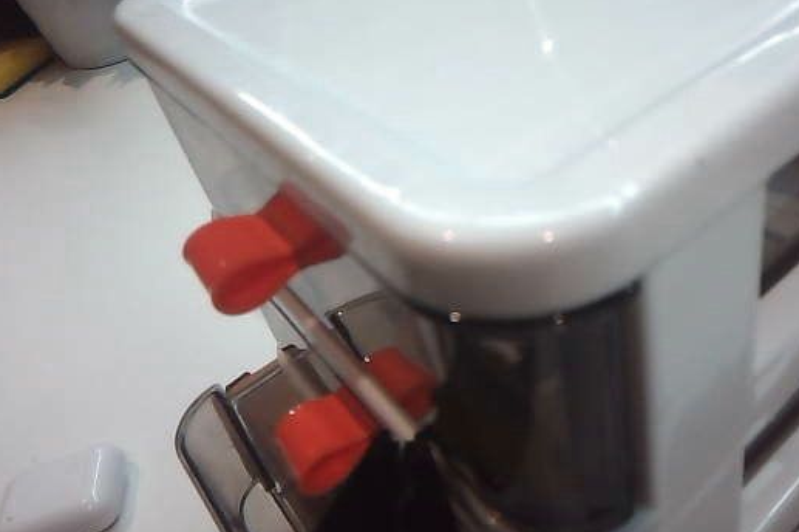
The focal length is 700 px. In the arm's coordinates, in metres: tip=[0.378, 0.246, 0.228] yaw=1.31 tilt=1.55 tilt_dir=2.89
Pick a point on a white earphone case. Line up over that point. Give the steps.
White earphone case: pixel (59, 500)
Going straight down, the gripper lands at: (403, 461)
Error right in the picture ~ -0.209 m
Error up in the picture ~ 0.131 m, after correcting for the viewing angle (in raw pixels, the point is below the landing spot)
Picture right, in the arm's axes = (cos(yaw), sin(yaw)) = (cos(1.31), sin(1.31)) = (0.258, 0.966)
Picture up, in the arm's axes = (-sin(yaw), cos(yaw)) = (-0.966, 0.258)
Move = error right * picture right + error up * picture up = -0.209 * (0.258, 0.966) + 0.131 * (-0.966, 0.258) = (-0.180, -0.168) m
Goal = tip + move = (0.378, 0.246) + (-0.180, -0.168) = (0.198, 0.078) m
Distance to move = sqrt((-0.180)**2 + (-0.168)**2) = 0.246 m
Lined up before the move (within 0.02 m)? 0.246 >= 0.02, so no
